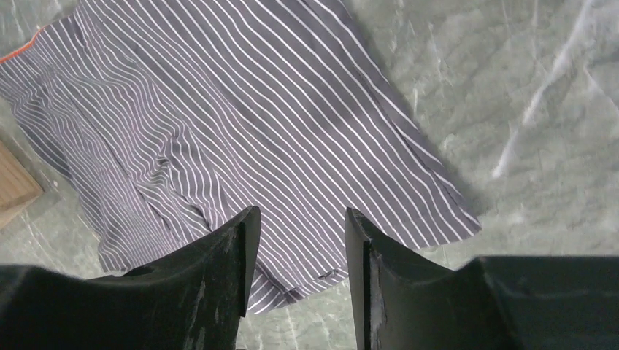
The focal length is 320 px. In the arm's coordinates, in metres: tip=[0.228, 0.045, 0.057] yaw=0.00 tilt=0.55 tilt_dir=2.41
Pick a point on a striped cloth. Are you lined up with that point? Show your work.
Striped cloth: pixel (205, 107)
Spot straight below the gripper: (339, 168)
Error right in the picture ≈ -0.092 m
Error up in the picture ≈ 0.026 m
Picture right, in the arm's axes = (cos(yaw), sin(yaw)) = (cos(0.00), sin(0.00)) = (1.000, 0.000)
Picture up, in the arm's axes = (-sin(yaw), cos(yaw)) = (0.000, 1.000)
Move = error right * picture right + error up * picture up = -0.092 * (1.000, 0.000) + 0.026 * (0.000, 1.000) = (-0.092, 0.026) m
New position = tip + move = (0.228, 0.045) + (-0.092, 0.026) = (0.136, 0.071) m
Distance to move = sqrt((-0.092)^2 + 0.026^2) = 0.096 m
Lined up (within 0.02 m)? 0.096 >= 0.02, so no
